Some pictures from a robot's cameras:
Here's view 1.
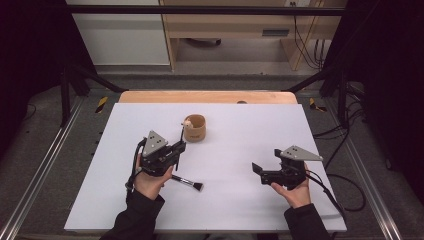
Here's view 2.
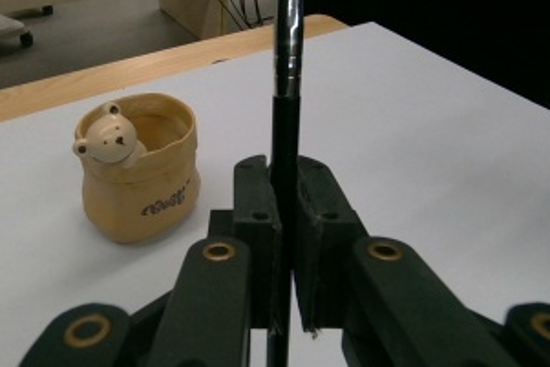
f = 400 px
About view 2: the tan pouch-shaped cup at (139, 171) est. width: 0.071 m
